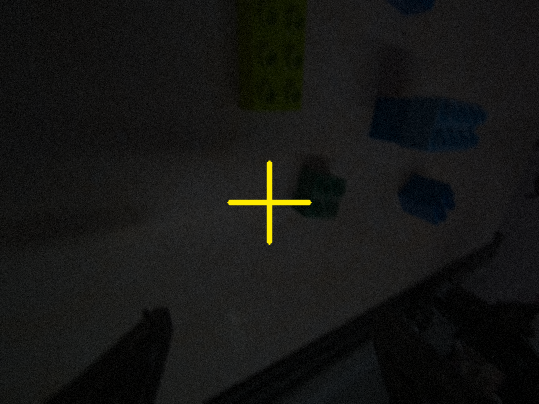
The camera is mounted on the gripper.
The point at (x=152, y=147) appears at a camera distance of 117 mm.
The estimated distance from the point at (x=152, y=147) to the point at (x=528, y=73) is 523 mm.
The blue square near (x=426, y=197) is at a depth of 238 mm.
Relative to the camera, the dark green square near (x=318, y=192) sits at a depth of 162 mm.
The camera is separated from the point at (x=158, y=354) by 90 mm.
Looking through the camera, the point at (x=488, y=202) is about 445 mm away.
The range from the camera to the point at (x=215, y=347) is 192 mm.
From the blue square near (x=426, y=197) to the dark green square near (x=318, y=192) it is 150 mm.
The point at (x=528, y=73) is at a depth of 333 mm.
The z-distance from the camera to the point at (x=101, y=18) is 91 mm.
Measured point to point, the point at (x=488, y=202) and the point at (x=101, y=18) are 617 mm apart.
